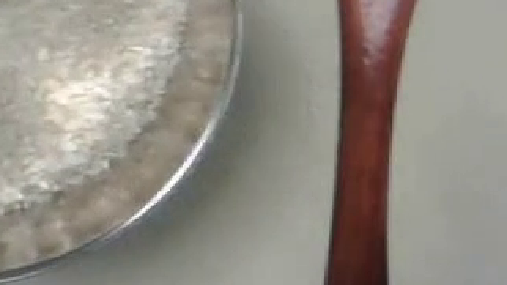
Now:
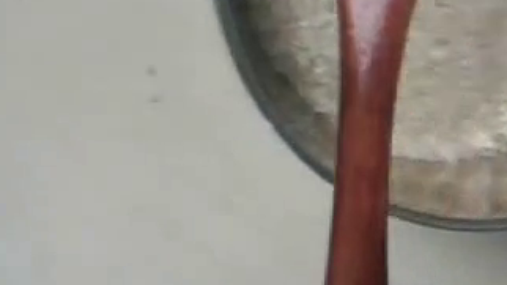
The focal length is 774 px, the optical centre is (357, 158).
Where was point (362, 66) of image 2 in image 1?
moved
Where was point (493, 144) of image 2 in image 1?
[25, 195]
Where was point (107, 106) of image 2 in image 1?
out of view
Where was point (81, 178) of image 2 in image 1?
out of view
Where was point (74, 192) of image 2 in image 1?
out of view
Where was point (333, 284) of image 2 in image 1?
moved
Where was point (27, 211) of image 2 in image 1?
out of view
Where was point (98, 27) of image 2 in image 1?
out of view
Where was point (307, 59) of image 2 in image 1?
out of view
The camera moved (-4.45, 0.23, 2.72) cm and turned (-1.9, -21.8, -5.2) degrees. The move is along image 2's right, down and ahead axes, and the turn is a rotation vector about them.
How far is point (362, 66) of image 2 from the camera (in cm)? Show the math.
Same point in image 1: it moved, so can't triangulate
Depth: about 10.0 cm
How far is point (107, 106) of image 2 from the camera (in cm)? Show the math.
Same point in image 1: out of view, so can't triangulate
Depth: about 24.3 cm
